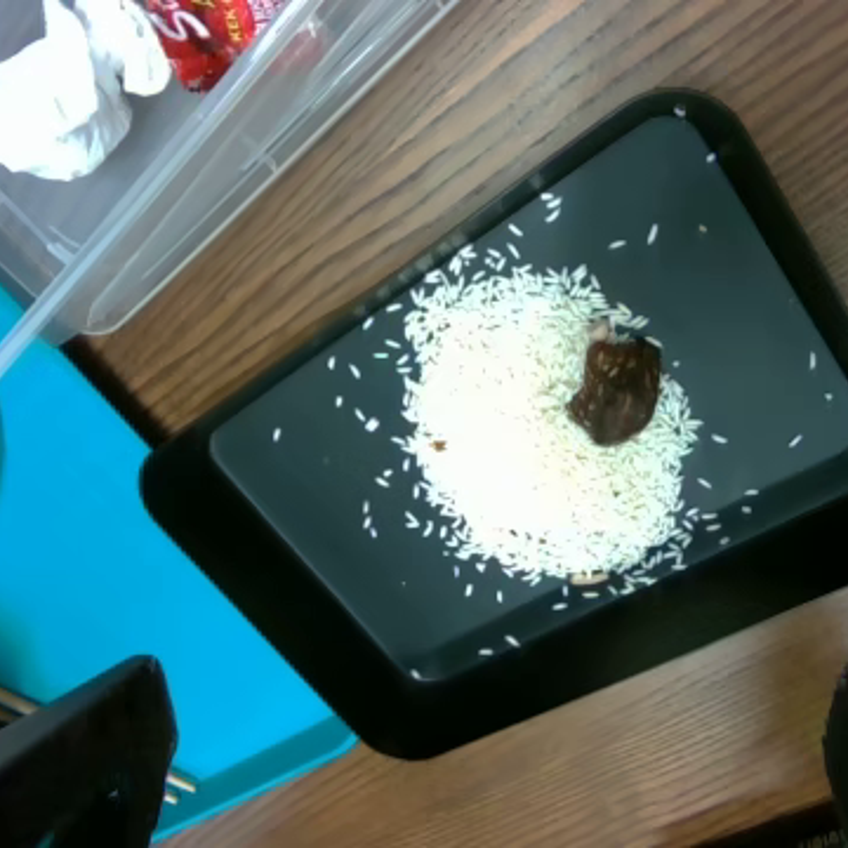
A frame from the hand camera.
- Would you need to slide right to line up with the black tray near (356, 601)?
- no
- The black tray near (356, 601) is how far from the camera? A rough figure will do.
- 15 inches
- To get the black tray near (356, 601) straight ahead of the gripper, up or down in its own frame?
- down
